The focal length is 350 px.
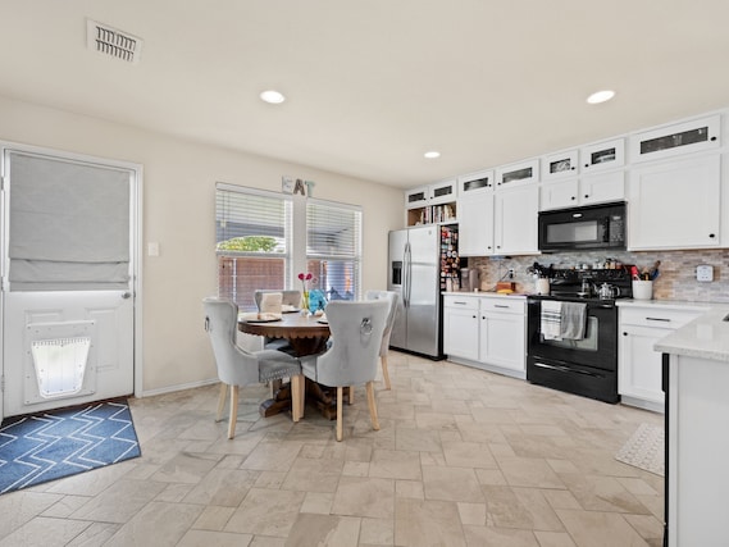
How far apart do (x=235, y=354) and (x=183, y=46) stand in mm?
1877

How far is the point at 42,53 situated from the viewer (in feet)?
6.68

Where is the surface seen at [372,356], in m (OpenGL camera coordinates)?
(0.05, -0.58, -2.44)

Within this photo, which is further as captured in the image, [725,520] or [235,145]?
[235,145]

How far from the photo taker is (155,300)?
10.4ft

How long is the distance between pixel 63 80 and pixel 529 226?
13.8 ft

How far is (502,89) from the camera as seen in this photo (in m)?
2.45

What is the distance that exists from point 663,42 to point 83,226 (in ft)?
13.5

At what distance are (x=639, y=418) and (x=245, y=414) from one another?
3.10 meters

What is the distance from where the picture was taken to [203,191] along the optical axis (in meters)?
3.45

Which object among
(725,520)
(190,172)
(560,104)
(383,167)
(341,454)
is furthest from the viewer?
(383,167)

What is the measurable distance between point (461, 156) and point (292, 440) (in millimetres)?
3238

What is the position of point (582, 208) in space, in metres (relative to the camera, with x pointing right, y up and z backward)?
(2.13, 0.64, -3.46)

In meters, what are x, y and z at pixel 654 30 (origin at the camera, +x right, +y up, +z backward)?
(1.50, 1.27, -1.84)

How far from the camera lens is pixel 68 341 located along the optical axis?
2822mm

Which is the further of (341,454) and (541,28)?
(341,454)

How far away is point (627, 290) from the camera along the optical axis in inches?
134

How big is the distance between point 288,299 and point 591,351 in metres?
2.91

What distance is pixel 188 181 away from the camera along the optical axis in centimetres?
338

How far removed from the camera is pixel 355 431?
8.19ft

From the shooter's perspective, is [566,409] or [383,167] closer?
[566,409]

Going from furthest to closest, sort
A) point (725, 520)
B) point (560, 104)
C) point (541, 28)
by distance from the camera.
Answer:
point (560, 104)
point (541, 28)
point (725, 520)

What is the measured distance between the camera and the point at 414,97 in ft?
8.40
